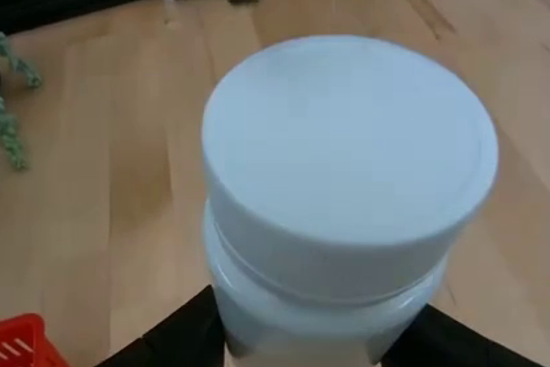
[request] How wide must the gripper open to fit around the white cap at pixel 349,141? Reply in plain English.
[reply] Something like 1.5 in.
[request] The white cap at pixel 349,141 or the red basket at pixel 1,354, which one's closer? Reply in plain English.
[reply] The white cap is in front.
